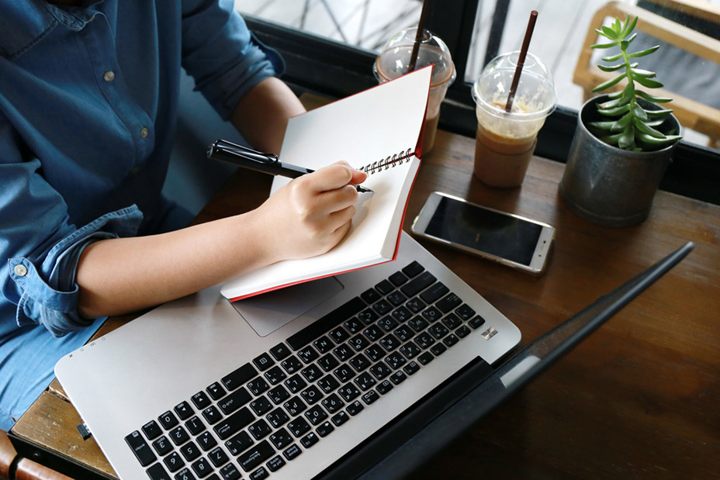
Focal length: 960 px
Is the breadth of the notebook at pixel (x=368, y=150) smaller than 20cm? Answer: yes
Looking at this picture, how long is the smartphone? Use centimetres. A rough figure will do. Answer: I'd guess 13cm.
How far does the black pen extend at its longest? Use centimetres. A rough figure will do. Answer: 14cm.
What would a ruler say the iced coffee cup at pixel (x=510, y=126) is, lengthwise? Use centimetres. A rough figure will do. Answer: Around 14cm long.
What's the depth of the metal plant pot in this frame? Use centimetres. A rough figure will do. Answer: 91cm, roughly.
